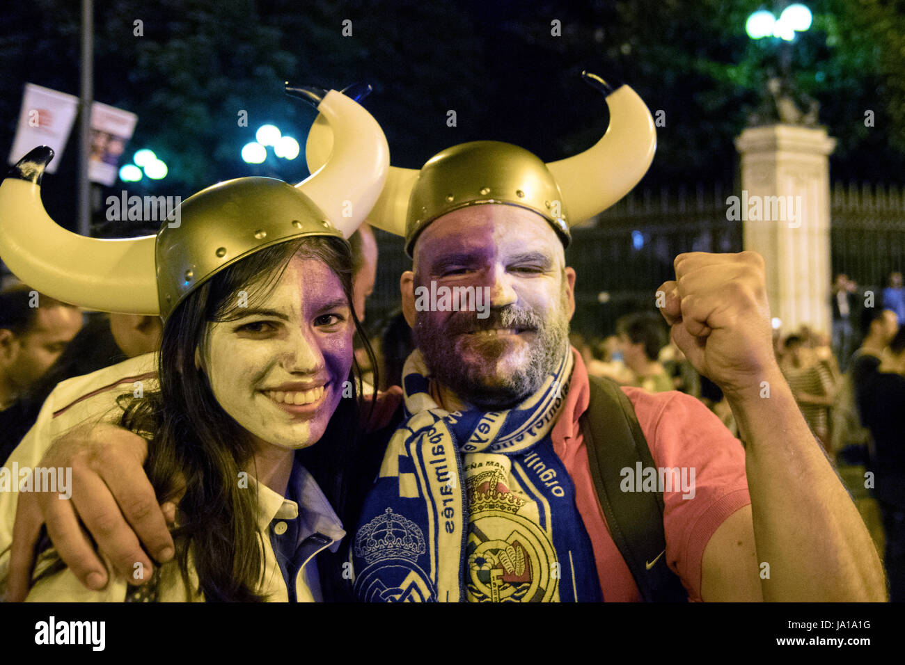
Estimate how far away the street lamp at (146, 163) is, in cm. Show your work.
Endpoints: (119, 171), (167, 167)
Real size: about 38.1 cm
Size in pixels = sqrt((167 - 119)^2 + (171 - 167)^2) = 48 px
Focal length: about 880 px
Distance = focal length * real size / size in pixels = 880 * 38.1 / 48 = 698.5 cm
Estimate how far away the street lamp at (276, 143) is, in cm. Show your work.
Endpoints: (241, 150), (298, 143)
Real size: about 27.1 cm
Size in pixels = sqrt((298 - 241)^2 + (150 - 143)^2) = 57 px
Distance = focal length * real size / size in pixels = 880 * 27.1 / 57 = 418.4 cm
